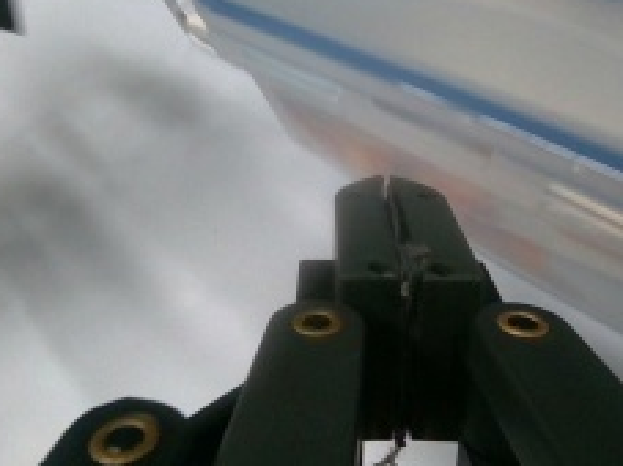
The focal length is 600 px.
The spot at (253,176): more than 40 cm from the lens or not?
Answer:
no
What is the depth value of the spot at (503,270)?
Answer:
about 17 cm
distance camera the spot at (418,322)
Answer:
about 8 cm
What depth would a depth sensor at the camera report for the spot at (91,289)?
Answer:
about 23 cm
